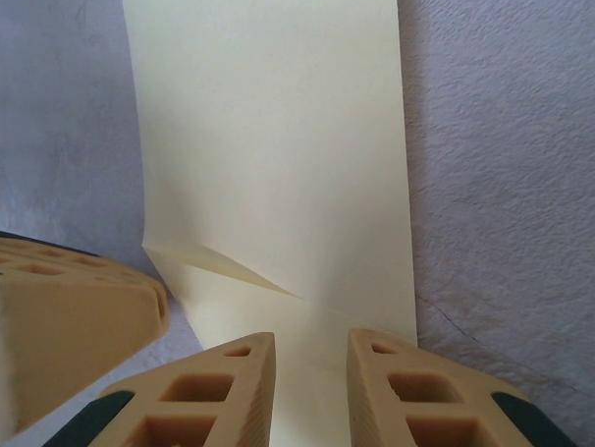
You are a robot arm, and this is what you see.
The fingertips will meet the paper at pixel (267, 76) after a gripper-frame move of 0.013 metres to the left, 0.058 metres up and 0.040 metres forward.
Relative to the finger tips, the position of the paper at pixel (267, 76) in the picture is higher.
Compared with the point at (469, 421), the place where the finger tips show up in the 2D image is higher.
